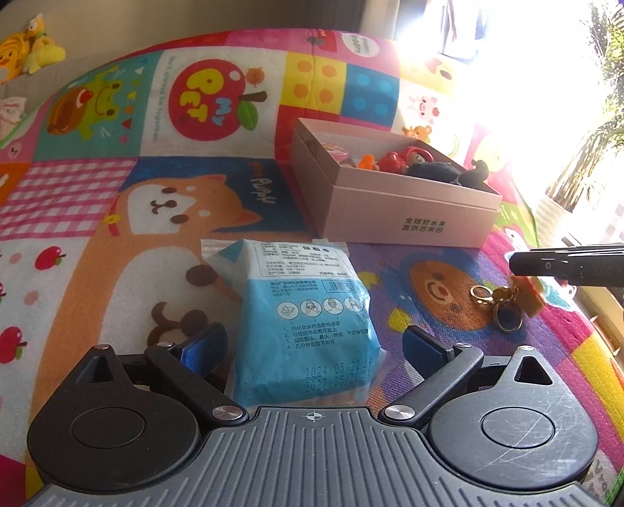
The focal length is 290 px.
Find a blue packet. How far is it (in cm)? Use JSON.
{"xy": [308, 344], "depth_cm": 11.6}
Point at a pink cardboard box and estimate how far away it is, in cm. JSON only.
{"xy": [354, 204], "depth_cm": 23.2}
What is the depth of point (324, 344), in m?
0.117
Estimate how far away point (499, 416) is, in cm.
5.1
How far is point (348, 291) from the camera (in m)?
0.140
